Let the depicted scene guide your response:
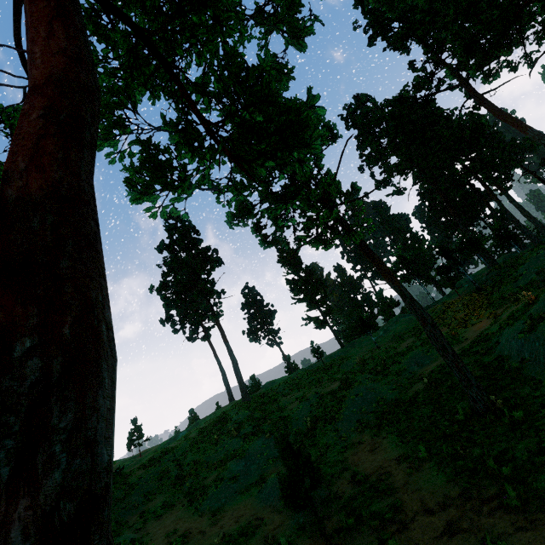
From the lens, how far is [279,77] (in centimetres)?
600

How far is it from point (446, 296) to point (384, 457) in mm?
32476

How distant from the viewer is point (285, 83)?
609 centimetres

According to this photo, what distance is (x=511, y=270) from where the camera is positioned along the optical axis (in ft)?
90.8

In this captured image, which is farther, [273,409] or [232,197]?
[273,409]

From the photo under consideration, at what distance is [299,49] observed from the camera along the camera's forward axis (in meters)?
5.56

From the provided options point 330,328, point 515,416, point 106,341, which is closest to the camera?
point 106,341

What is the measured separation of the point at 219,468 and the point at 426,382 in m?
15.5

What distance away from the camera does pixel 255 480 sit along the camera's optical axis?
15.7 metres

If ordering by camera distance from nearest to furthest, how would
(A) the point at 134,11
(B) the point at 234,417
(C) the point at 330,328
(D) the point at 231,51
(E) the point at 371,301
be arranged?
1. (D) the point at 231,51
2. (A) the point at 134,11
3. (B) the point at 234,417
4. (C) the point at 330,328
5. (E) the point at 371,301

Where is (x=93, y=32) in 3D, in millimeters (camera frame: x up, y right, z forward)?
(5237, -3916, 5953)

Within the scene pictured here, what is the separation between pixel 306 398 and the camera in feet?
78.6

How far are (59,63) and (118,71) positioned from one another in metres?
3.56

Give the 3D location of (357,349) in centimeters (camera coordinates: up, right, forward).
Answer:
(-1178, 1295, 4166)

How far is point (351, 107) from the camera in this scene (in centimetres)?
4828

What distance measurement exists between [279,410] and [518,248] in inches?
1339

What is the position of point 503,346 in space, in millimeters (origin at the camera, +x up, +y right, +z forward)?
(-3757, 11792, 13898)

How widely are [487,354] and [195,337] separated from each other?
3933cm

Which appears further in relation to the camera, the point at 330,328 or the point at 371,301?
the point at 371,301

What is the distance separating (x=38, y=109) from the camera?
5.49ft

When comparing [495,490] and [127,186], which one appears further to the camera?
[495,490]

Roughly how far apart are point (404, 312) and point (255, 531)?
5050 cm

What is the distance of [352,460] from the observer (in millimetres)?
13914
